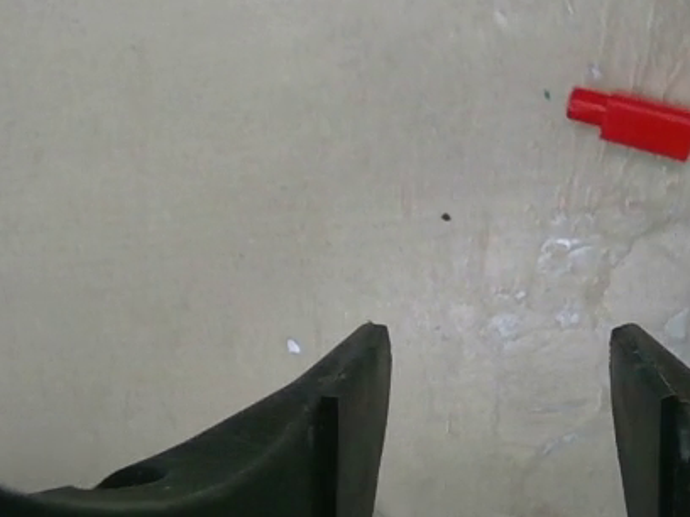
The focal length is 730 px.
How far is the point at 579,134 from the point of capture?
0.193 m

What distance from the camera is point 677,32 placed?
17.2cm

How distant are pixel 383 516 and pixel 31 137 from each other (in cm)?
19.2

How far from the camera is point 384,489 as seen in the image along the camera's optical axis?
273 millimetres

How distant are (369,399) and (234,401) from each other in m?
0.176

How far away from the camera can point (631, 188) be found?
0.190m

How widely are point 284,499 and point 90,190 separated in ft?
0.765

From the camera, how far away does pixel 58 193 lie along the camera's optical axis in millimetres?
303

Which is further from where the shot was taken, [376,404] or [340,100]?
[340,100]

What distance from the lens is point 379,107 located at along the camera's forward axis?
0.222 meters

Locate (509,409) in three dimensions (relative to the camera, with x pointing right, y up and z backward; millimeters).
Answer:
(54, -50, -234)

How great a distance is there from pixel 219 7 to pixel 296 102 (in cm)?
3.7

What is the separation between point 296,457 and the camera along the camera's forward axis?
0.287ft

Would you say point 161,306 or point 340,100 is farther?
point 161,306

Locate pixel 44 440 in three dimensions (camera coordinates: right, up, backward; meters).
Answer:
(-0.131, -0.082, -0.363)

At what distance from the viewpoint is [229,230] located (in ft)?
0.877

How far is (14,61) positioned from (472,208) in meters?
0.178

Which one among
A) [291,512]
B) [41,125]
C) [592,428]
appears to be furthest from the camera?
[41,125]

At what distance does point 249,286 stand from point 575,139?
130 millimetres

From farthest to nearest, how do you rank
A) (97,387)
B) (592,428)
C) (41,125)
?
(97,387), (41,125), (592,428)

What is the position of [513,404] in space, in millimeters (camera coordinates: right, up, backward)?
(55, -48, -233)

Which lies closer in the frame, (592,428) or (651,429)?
(651,429)

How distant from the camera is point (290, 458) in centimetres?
8.5
